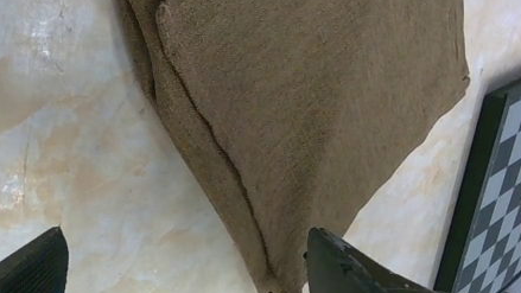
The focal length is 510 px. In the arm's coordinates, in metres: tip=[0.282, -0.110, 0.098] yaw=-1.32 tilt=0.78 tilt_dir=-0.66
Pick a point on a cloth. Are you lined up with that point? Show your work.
Cloth: at (292, 14)
Going straight down, the gripper lands at: (59, 155)
Error right in the picture ≈ 0.126 m
Error up in the picture ≈ 0.048 m
Picture right, in the arm's axes = (cos(yaw), sin(yaw)) = (cos(-1.32), sin(-1.32)) = (0.248, -0.969)
Picture up, in the arm's axes = (-sin(yaw), cos(yaw)) = (0.969, 0.248)
Move = error right × picture right + error up × picture up = 0.126 × (0.248, -0.969) + 0.048 × (0.969, 0.248) = (0.078, -0.110) m
Target = tip + move = (0.282, -0.110) + (0.078, -0.110) = (0.360, -0.220) m
Distance to move = √(0.078² + (-0.110)²) = 0.135 m
Lined up (within 0.02 m)? 0.135 ≥ 0.02, so no
